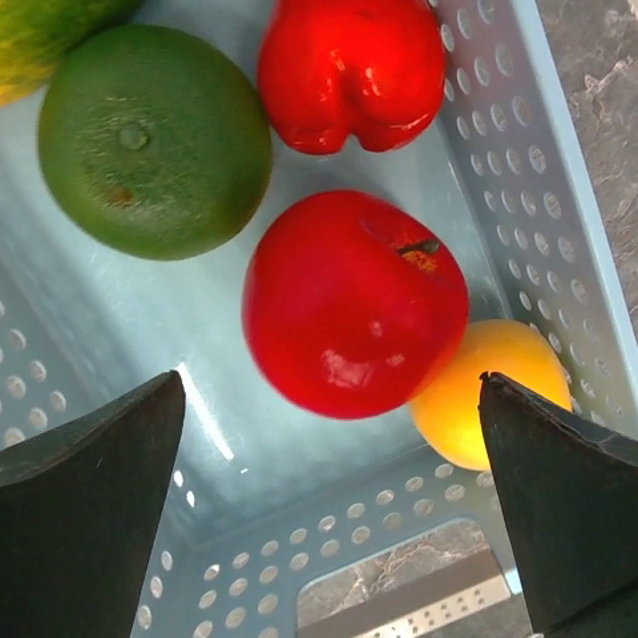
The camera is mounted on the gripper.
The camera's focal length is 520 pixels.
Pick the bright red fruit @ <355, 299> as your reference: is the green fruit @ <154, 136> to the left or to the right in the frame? left
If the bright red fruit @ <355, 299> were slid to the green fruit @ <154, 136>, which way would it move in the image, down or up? up
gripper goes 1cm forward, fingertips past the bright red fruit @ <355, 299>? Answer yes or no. no
